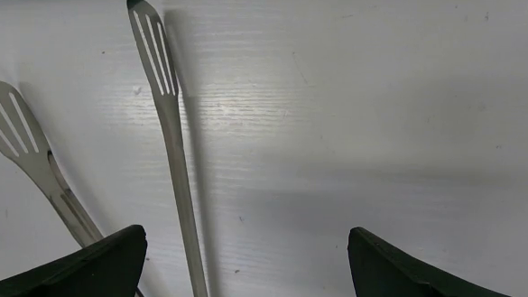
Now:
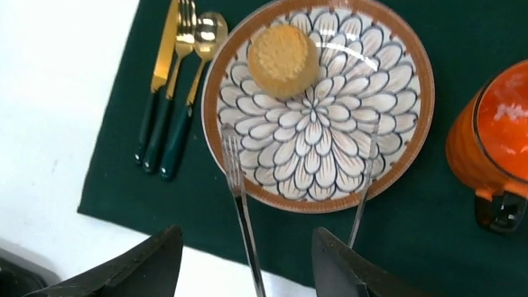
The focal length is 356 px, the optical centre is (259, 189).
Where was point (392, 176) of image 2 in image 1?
out of view
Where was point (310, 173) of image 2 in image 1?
out of view
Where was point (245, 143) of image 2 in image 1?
out of view
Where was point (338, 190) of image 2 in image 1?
out of view
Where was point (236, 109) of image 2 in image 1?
out of view
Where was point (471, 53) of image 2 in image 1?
out of view
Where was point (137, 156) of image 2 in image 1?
out of view
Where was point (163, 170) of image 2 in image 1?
out of view
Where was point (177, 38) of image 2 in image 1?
out of view
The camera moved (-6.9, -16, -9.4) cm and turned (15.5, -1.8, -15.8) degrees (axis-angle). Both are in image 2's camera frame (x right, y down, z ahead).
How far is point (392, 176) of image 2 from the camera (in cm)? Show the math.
Same point in image 1: out of view, so can't triangulate
Estimated depth ~ 29.4 cm
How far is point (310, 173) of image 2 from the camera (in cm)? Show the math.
Same point in image 1: out of view, so can't triangulate
Estimated depth ~ 33.2 cm
